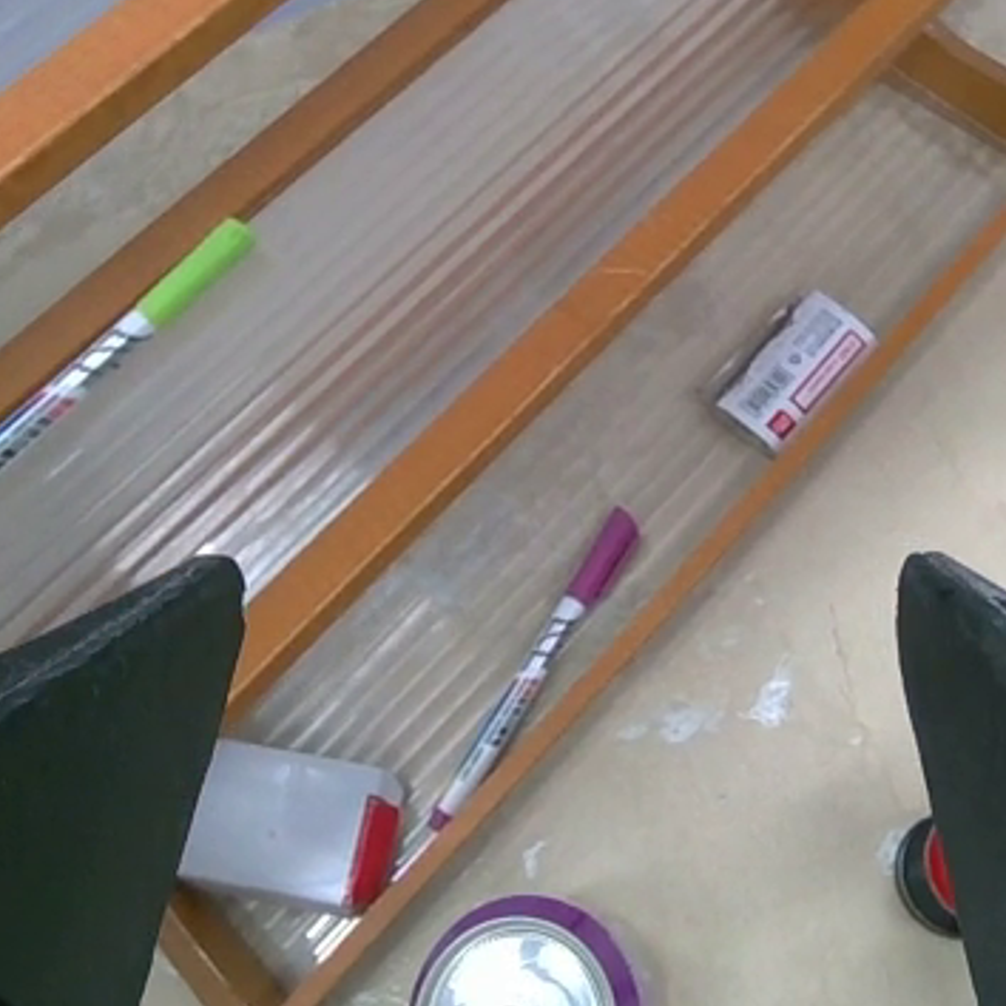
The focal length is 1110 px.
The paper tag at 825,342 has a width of three centimetres.
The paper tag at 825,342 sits forty-seven centimetres from the camera.
